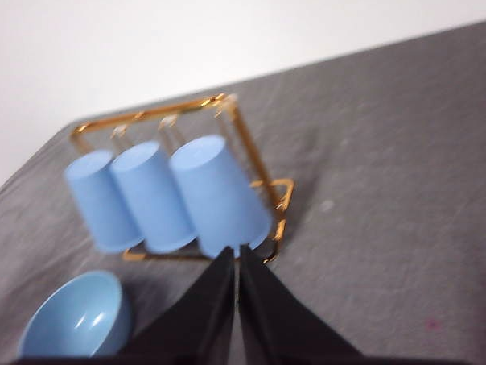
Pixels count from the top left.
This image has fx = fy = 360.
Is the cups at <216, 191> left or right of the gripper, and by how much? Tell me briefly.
Just about 1.7 cm left.
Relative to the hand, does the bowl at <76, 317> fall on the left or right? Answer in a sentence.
Pretty sure it's left.
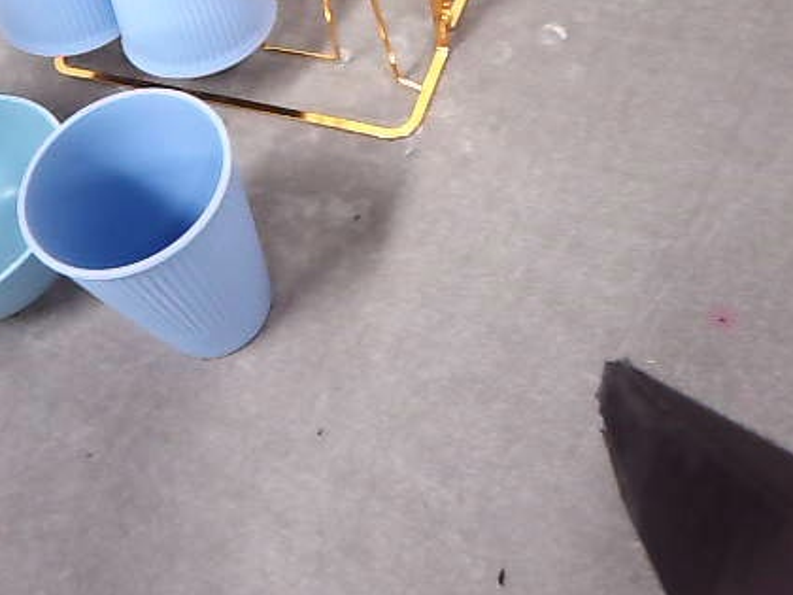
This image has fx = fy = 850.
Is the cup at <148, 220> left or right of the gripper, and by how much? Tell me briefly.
Just about 6.0 cm left.
